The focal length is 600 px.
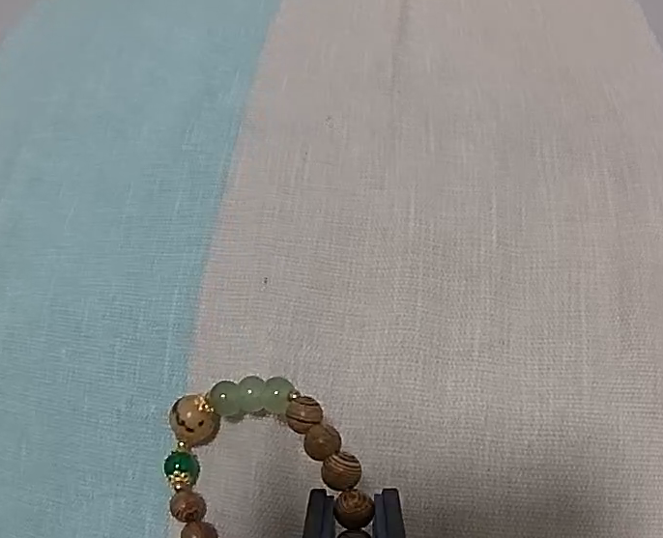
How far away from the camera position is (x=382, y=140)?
7.10 inches

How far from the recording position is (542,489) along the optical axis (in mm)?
128

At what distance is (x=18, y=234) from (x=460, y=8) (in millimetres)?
179

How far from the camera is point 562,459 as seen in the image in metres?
0.131

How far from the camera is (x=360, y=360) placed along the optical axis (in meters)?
0.148

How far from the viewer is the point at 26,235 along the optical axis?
18.4 centimetres

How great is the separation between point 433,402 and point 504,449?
0.021 metres

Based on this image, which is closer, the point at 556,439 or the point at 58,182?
the point at 556,439

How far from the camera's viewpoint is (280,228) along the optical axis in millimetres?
169

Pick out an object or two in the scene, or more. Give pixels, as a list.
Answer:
- wooden bead bracelet (245, 399)

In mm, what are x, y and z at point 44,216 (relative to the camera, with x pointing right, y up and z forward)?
(-97, 21, 186)

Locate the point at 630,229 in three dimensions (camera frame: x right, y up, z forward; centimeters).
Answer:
(8.5, 1.4, 15.6)

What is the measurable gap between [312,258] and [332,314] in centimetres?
1.8

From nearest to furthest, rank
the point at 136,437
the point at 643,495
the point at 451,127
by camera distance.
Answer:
the point at 643,495, the point at 136,437, the point at 451,127

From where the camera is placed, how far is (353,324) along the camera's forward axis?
0.153 metres

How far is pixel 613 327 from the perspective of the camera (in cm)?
14.3

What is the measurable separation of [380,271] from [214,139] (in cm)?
7.4

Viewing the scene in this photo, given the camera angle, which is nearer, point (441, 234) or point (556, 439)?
point (556, 439)
